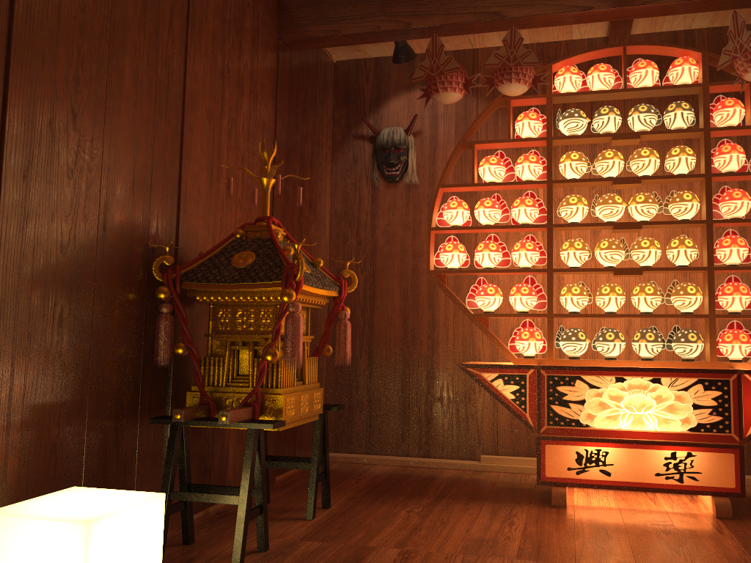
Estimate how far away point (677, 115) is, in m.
3.074
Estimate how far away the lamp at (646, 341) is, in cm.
308.0
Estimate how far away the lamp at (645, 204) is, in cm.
315.1
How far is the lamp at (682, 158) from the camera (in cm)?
311.9
